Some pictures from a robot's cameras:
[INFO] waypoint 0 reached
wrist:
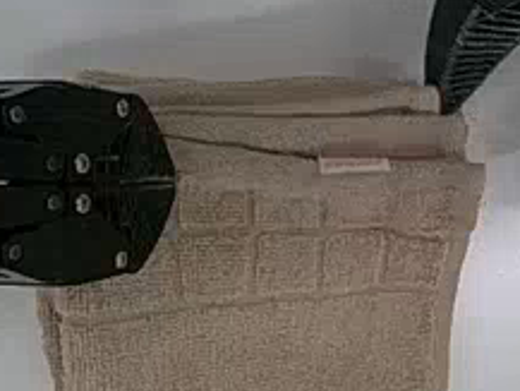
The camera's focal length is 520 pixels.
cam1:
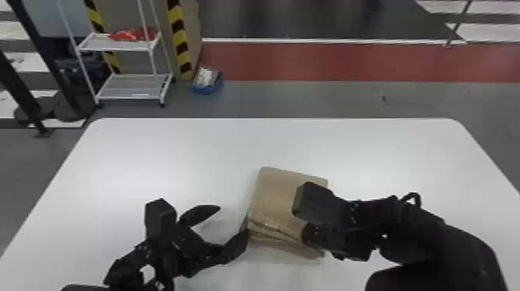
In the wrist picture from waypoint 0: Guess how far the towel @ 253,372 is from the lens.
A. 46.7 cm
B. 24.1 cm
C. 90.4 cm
B.
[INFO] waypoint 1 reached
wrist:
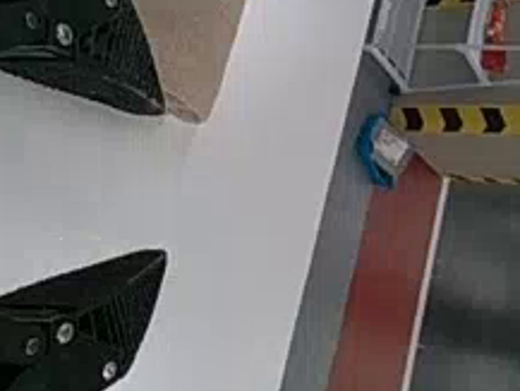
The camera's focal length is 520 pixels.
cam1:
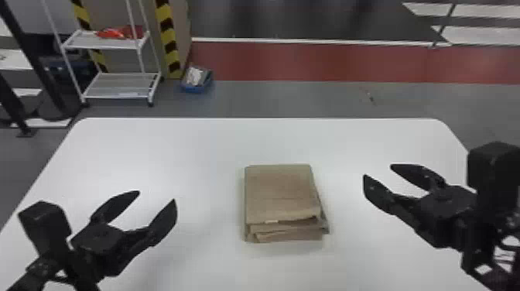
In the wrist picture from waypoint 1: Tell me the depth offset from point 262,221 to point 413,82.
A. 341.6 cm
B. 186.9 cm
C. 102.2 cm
B.
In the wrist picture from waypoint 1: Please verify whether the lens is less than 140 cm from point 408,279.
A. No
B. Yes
A.
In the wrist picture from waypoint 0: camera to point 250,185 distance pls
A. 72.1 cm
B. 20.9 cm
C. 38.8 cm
B.
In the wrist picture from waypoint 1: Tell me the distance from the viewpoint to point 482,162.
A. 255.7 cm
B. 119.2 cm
A.
